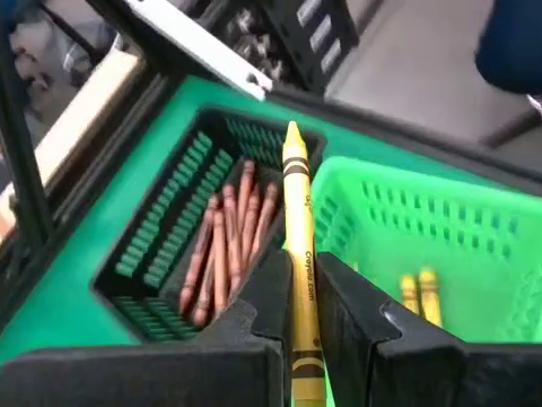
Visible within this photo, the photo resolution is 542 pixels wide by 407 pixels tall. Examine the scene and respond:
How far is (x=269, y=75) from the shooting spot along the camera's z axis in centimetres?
44.3

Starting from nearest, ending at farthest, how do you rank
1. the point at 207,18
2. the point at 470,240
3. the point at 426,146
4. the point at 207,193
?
the point at 470,240
the point at 426,146
the point at 207,193
the point at 207,18

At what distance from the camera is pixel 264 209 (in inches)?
10.33

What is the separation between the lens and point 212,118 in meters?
0.268

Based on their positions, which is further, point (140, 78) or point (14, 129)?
point (140, 78)

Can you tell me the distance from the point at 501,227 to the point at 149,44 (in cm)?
32.7

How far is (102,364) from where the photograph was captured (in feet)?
0.114

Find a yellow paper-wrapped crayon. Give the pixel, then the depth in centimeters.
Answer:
[298,242], 10.5 centimeters

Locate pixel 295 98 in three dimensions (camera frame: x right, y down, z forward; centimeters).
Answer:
(2.0, -8.6, 30.4)

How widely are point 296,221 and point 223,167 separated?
186mm

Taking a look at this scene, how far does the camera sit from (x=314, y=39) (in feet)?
1.541

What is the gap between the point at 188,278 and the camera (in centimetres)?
26.4

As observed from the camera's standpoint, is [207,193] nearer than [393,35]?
Yes

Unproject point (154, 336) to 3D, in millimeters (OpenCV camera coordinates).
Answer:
(-68, 78, 212)

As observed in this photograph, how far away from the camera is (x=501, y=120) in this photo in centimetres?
100.5

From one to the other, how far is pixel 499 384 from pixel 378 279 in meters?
0.188

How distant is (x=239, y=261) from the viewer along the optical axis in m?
0.252

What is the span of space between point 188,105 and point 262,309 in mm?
331
